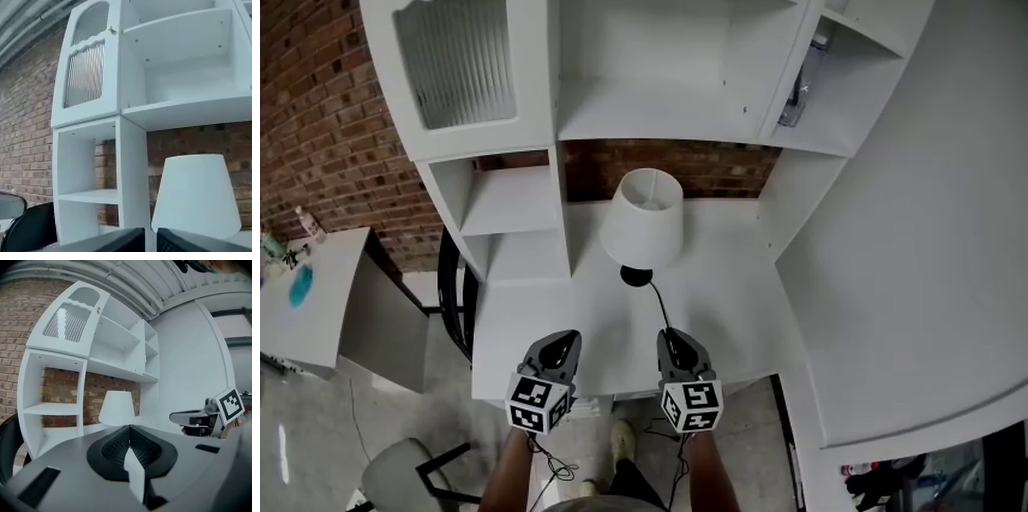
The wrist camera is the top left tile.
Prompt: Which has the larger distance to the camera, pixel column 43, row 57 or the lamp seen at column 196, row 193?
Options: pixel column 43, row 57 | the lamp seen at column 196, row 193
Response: pixel column 43, row 57

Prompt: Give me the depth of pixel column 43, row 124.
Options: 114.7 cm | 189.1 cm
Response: 114.7 cm

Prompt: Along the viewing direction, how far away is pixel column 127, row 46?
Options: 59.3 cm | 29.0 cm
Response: 59.3 cm

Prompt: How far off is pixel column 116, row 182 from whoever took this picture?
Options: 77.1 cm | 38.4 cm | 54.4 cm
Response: 77.1 cm

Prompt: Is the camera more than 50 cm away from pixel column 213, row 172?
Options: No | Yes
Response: No

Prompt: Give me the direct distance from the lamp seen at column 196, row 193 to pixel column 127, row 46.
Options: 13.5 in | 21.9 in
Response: 21.9 in

